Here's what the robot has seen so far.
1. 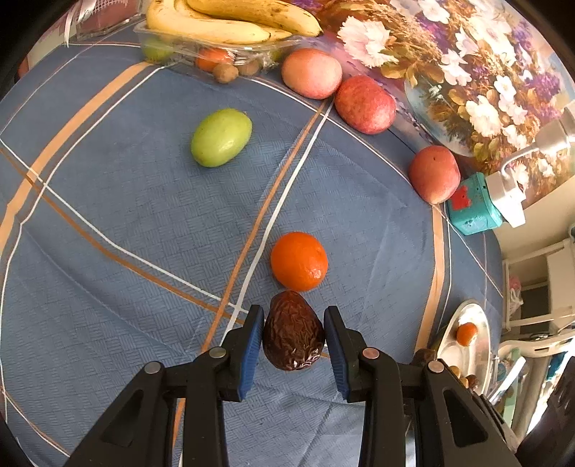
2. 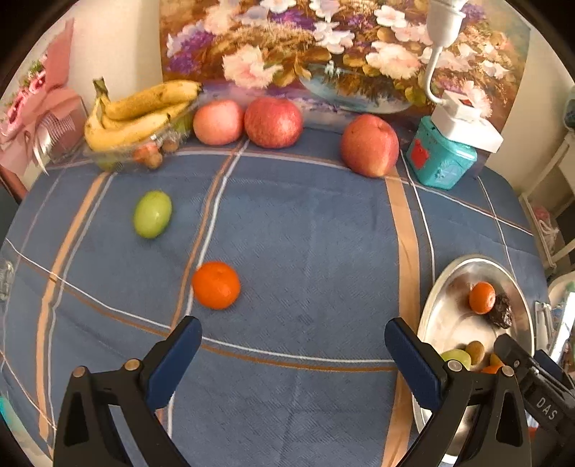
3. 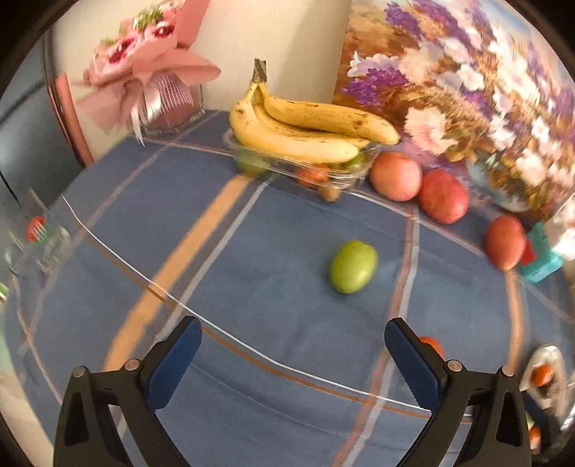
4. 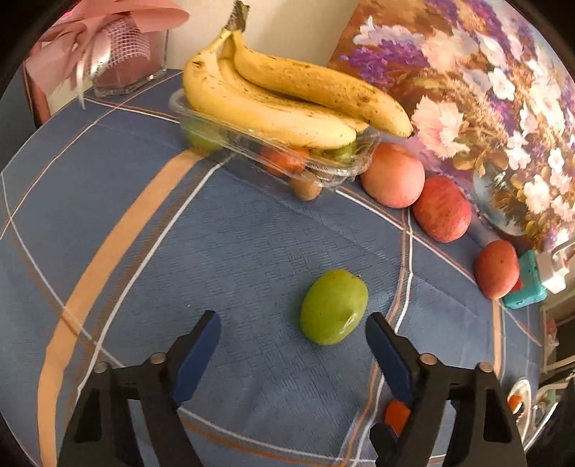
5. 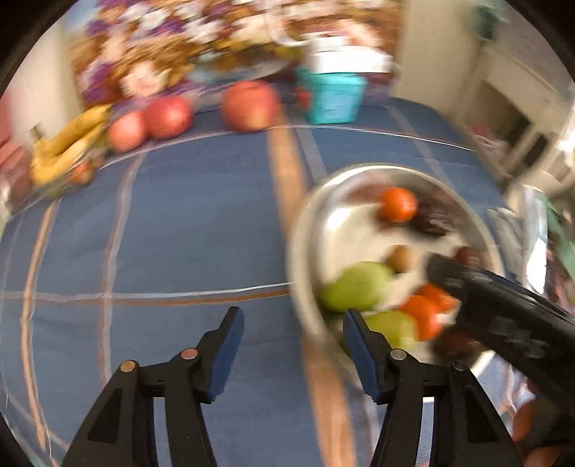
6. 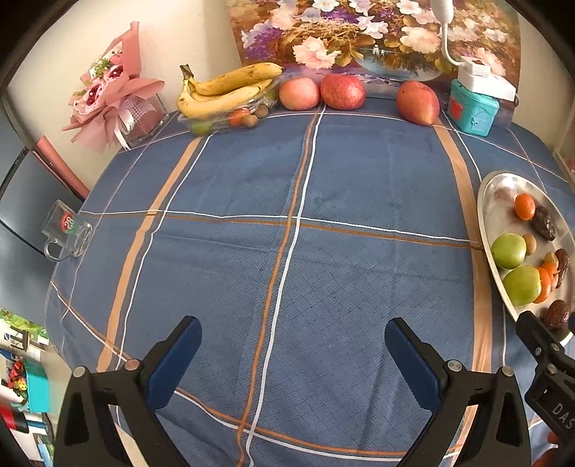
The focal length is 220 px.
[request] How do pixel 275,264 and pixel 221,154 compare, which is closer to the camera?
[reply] Pixel 275,264, by the look of it.
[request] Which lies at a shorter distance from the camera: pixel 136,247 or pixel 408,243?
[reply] Pixel 408,243, by the look of it.
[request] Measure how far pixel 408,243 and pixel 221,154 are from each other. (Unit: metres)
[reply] ~0.294m
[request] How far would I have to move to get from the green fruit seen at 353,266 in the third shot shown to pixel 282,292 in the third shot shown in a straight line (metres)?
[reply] Straight line: 0.067m.
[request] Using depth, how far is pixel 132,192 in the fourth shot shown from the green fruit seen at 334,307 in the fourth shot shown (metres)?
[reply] About 0.183m, straight-line.
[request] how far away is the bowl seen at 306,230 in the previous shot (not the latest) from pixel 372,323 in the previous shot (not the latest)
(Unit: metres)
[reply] Looks like 0.085m.
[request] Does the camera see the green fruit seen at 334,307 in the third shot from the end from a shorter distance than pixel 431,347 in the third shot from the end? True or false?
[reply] true
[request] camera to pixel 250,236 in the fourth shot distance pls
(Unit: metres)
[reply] Somewhere near 0.160m.
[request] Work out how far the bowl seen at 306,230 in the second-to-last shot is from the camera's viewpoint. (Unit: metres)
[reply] Roughly 0.170m.
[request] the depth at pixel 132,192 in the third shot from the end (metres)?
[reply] It's 0.148m away.
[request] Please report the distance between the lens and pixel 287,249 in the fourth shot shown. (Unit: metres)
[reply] I'd say 0.164m.
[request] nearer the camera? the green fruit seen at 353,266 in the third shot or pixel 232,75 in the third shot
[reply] The green fruit seen at 353,266 in the third shot.
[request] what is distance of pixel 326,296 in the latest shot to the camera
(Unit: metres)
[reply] The depth is 0.188m.
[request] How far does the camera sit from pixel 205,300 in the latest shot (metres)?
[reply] Depth: 0.208m.
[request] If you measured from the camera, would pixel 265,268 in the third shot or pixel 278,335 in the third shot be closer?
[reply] Closer: pixel 278,335 in the third shot
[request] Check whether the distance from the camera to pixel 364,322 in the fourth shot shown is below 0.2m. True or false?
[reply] true
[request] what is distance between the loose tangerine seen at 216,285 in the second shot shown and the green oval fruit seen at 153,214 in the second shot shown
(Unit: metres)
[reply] approx 0.103m
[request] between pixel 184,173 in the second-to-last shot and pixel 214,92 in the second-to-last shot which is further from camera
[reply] Pixel 214,92 in the second-to-last shot, I'd say.
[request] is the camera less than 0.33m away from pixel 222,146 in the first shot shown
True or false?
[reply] true
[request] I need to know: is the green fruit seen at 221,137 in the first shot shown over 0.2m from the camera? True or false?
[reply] false
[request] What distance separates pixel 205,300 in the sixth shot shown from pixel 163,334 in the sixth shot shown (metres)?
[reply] It comes to 0.066m.
